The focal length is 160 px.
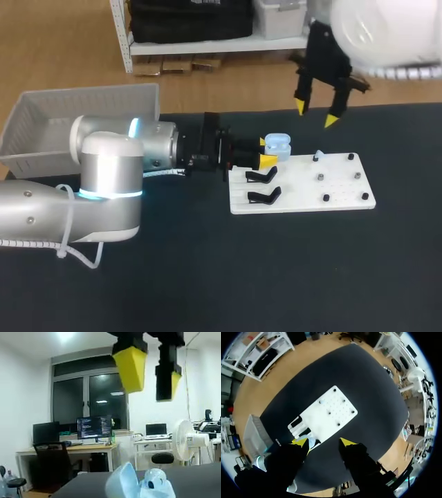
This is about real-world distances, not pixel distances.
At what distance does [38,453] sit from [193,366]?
2.857 m

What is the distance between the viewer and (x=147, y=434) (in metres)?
2.568

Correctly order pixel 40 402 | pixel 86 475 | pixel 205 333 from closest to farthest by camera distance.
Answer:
pixel 86 475 < pixel 205 333 < pixel 40 402

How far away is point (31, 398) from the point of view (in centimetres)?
292.9

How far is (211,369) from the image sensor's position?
2484mm

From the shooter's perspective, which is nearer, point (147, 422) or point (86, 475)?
point (86, 475)

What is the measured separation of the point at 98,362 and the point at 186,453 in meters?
2.630

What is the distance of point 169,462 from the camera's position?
1.858 metres

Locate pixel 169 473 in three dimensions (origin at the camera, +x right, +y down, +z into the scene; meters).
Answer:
(0.215, 0.215, 0.551)

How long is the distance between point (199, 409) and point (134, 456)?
4.641ft

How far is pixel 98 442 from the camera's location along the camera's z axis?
247.6 cm

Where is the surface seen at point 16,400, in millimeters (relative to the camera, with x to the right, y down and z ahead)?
(-1659, -309, 2538)

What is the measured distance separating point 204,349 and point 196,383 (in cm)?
72.0

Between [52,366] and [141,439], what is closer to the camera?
[141,439]

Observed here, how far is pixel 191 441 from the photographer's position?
1.091 meters

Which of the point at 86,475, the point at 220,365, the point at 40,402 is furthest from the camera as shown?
the point at 40,402

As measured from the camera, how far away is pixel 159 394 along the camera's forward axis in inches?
6.96

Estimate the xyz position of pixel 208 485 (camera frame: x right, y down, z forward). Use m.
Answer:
(0.268, 0.194, 0.370)

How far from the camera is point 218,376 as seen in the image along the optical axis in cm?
244.0

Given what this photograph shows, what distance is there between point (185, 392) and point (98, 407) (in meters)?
1.625

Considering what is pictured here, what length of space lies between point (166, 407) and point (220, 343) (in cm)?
174.1

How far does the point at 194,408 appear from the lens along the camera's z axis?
8.543ft

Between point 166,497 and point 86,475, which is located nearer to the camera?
point 166,497
